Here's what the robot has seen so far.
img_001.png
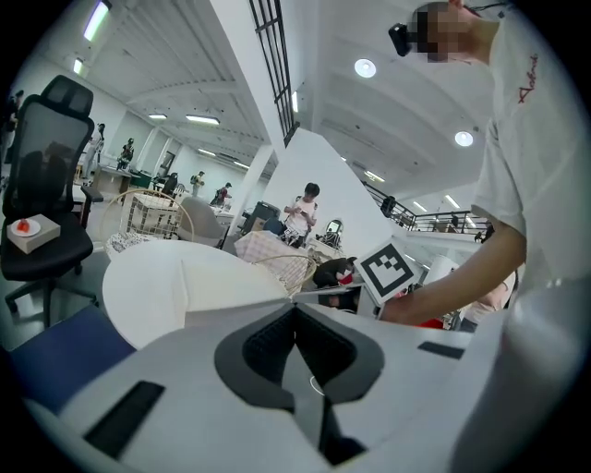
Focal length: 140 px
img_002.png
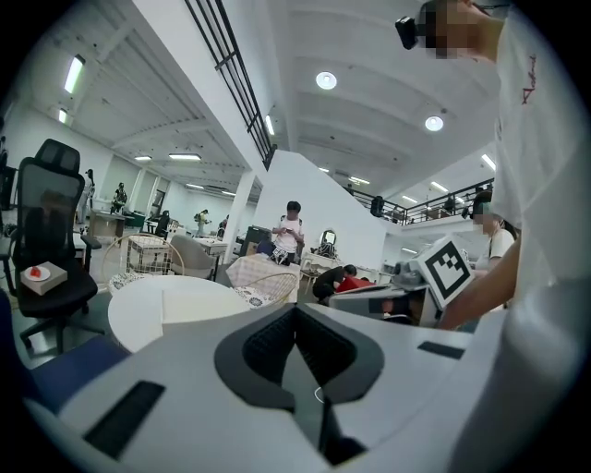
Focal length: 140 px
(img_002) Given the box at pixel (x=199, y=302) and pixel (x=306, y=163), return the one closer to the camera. That would be the box at pixel (x=199, y=302).
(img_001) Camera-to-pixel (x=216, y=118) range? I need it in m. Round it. The camera is 2.3 m from pixel (x=216, y=118).
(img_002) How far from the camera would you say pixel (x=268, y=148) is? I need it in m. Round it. 4.0 m.
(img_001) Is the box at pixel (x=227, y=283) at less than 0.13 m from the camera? no
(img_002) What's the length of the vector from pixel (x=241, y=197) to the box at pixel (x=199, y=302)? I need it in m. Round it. 3.2 m
